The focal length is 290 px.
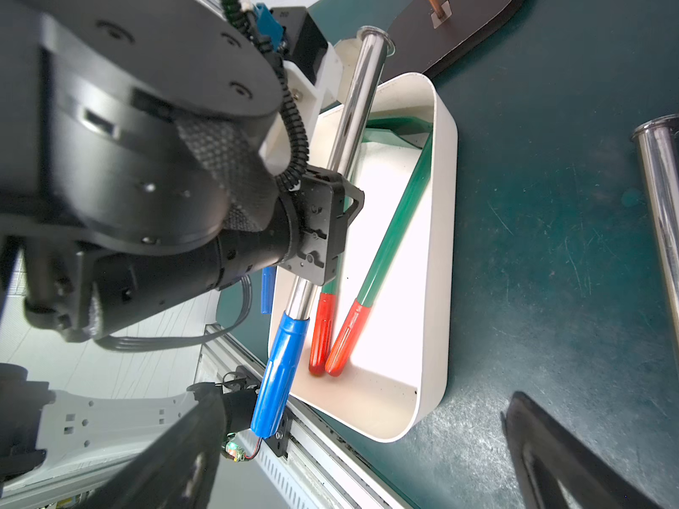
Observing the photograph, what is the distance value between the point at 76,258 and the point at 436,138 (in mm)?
275

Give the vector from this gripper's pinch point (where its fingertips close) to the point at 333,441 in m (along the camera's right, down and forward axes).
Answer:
(-0.014, 0.197, 0.313)

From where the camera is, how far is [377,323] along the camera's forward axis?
0.385m

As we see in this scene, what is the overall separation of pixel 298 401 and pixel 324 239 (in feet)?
1.260

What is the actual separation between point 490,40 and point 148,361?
0.856 meters

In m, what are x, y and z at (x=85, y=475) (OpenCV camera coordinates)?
(-0.517, 0.423, 0.636)

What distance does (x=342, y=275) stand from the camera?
17.34 inches

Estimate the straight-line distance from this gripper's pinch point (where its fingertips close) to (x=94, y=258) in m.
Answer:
0.103

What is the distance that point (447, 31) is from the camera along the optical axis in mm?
353

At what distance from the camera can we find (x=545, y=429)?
74 mm

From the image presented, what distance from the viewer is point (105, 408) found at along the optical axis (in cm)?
33.8

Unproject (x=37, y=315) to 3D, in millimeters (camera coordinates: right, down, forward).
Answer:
(-106, 20, 110)

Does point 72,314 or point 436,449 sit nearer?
point 72,314

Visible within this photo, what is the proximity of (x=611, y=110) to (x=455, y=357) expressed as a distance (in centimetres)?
26.3

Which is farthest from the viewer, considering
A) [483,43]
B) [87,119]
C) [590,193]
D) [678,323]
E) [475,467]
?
[483,43]

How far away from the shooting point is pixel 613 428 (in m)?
0.211

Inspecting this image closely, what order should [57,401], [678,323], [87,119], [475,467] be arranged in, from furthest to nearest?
[57,401], [475,467], [678,323], [87,119]

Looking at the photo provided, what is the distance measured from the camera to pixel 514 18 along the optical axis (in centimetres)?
31.0

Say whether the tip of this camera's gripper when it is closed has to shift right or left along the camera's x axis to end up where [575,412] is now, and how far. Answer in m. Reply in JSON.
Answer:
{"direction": "right", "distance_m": 0.191}

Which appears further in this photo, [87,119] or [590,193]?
[590,193]

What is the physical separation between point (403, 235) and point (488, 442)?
0.228m

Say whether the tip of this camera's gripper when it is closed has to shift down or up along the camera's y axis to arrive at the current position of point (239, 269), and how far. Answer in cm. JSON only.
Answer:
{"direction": "up", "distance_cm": 4.1}

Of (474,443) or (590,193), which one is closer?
(590,193)

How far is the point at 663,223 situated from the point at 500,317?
5.49 inches

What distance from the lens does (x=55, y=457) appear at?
30.6cm

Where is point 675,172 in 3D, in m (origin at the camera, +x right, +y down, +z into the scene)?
(0.246, -0.056, 0.190)

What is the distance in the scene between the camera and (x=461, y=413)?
11.57 inches
